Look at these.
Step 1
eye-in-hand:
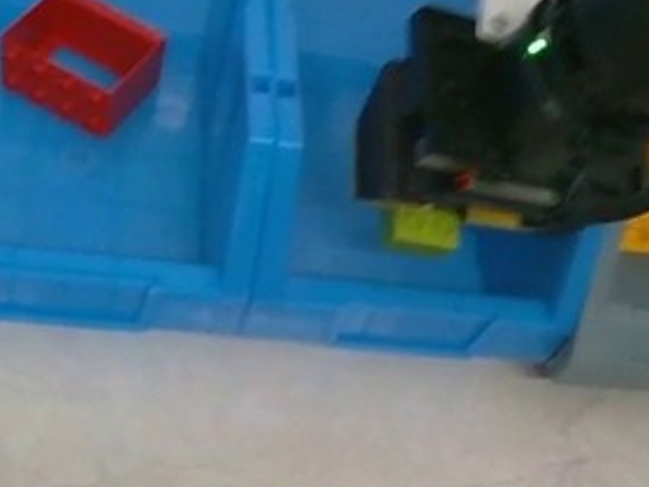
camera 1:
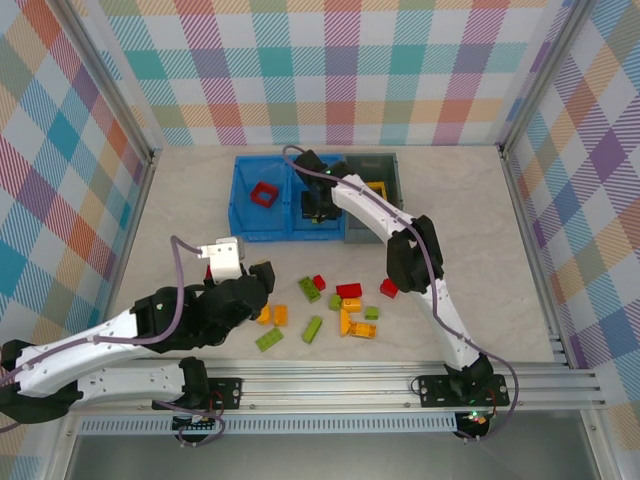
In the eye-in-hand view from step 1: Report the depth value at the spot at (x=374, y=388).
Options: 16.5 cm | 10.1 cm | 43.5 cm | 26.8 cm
43.5 cm

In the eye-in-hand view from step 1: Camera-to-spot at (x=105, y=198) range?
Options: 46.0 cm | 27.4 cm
46.0 cm

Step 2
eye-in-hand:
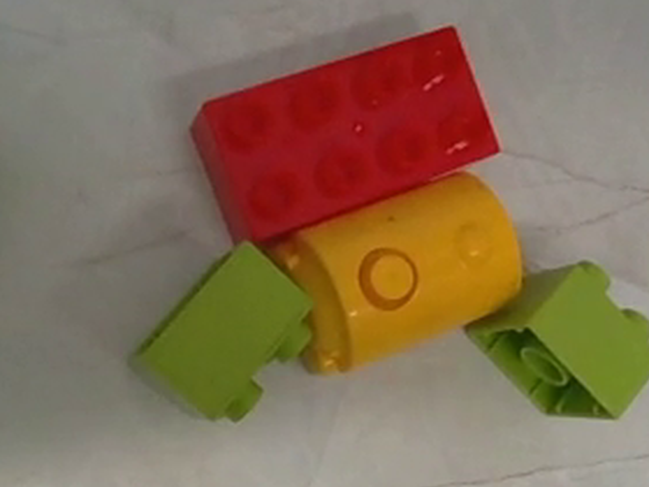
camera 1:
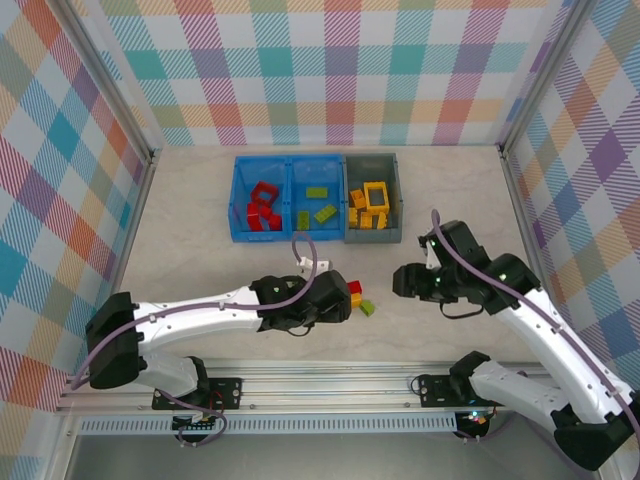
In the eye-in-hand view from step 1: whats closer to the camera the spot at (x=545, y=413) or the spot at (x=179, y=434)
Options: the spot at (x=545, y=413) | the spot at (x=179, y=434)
the spot at (x=179, y=434)

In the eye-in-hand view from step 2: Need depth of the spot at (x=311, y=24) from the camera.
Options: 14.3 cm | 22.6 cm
22.6 cm

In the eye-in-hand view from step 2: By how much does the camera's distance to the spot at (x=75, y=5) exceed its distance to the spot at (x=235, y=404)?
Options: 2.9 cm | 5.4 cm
2.9 cm

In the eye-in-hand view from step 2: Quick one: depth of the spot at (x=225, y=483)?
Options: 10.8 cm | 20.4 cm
20.4 cm

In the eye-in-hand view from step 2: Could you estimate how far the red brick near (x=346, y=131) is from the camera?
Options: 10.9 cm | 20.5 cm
20.5 cm

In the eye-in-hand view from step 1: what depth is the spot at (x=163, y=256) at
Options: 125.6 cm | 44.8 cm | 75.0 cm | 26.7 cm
44.8 cm

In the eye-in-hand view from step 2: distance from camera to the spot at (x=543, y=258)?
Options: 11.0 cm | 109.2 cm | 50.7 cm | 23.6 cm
23.6 cm

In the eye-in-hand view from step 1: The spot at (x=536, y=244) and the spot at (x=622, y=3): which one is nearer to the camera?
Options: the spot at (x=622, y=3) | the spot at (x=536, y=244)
the spot at (x=622, y=3)

